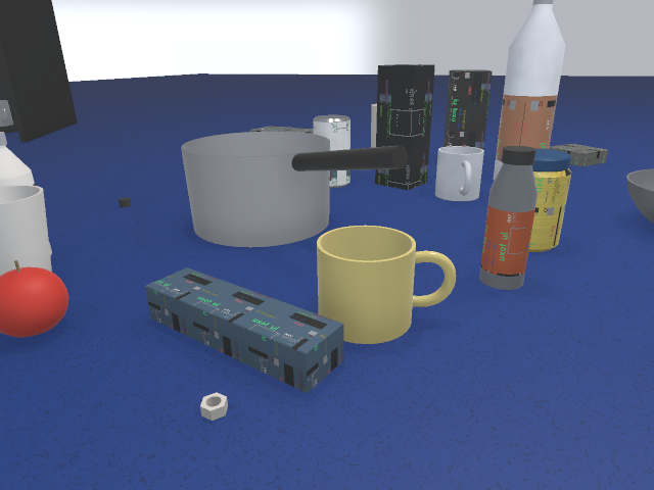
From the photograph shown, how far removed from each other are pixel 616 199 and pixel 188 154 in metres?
0.667

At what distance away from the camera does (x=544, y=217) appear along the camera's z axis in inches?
21.41

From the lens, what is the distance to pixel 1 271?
0.474m

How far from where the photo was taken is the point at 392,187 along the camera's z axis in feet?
2.788

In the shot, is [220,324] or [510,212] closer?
[220,324]

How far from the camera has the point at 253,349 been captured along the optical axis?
357 mm

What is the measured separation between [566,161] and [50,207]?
2.490ft

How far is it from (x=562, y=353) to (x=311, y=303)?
0.729 feet

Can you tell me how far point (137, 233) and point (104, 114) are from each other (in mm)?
1598

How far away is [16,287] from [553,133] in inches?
55.13

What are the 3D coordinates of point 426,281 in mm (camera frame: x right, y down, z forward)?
(106, 39, 500)

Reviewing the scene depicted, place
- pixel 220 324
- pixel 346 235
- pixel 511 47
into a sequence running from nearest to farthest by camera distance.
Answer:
1. pixel 220 324
2. pixel 346 235
3. pixel 511 47

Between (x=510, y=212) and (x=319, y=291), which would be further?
(x=510, y=212)

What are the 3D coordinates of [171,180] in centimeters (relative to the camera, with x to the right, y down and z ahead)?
(-30.7, -12.8, 92.4)

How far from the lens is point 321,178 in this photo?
24.16 inches

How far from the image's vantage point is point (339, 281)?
0.379 meters

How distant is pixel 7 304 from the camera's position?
380 mm

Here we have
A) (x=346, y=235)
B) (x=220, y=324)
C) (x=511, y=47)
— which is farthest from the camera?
(x=511, y=47)

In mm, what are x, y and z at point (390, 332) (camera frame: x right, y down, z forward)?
(54, 73, 394)

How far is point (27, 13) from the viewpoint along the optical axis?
55.39 inches

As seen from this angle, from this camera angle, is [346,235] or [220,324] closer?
[220,324]

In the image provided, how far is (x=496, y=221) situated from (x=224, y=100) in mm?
2325

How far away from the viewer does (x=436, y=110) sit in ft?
6.392
